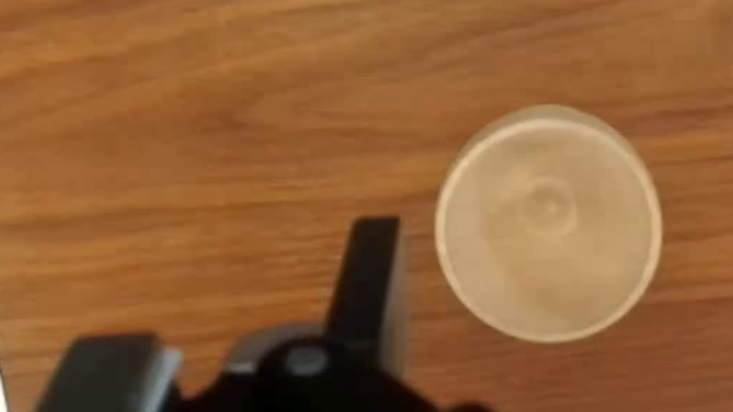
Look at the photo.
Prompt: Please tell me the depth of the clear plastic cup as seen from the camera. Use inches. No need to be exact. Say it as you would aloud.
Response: eight inches

